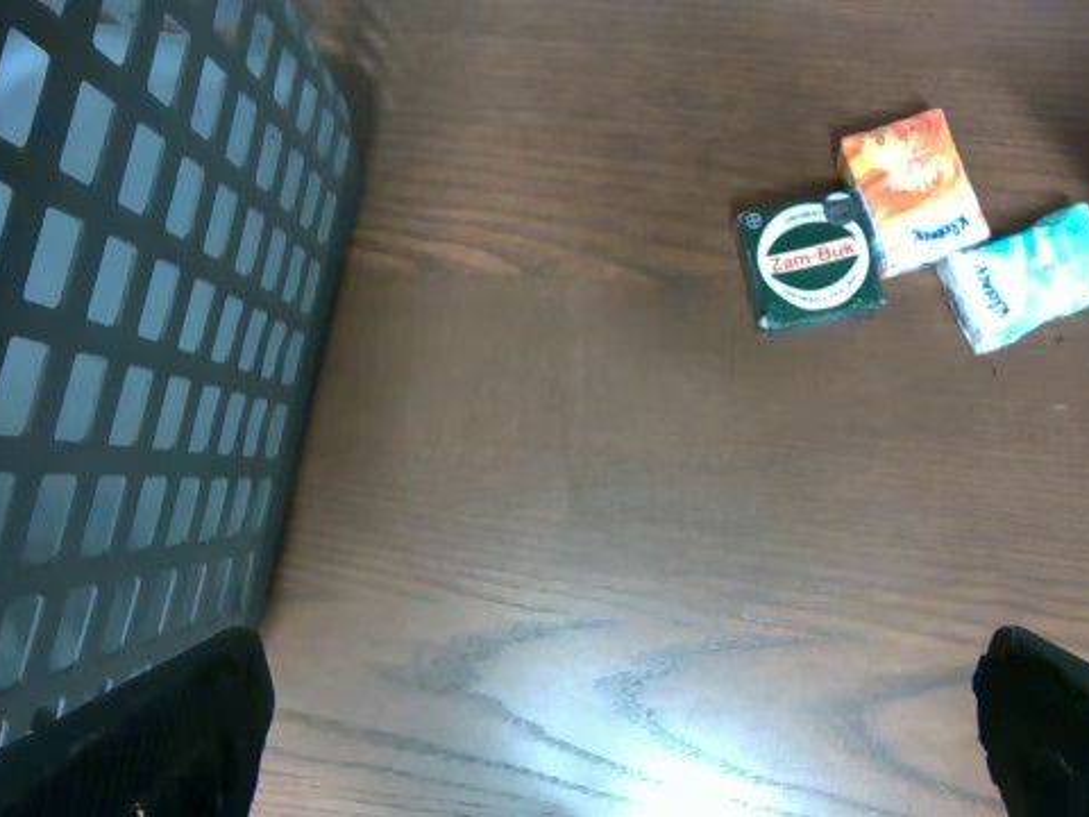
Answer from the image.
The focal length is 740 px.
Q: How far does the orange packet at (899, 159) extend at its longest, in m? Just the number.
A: 0.075
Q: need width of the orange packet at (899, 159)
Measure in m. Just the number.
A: 0.050
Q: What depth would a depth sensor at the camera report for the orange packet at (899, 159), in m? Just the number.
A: 0.372
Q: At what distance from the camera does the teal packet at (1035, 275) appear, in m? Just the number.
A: 0.354
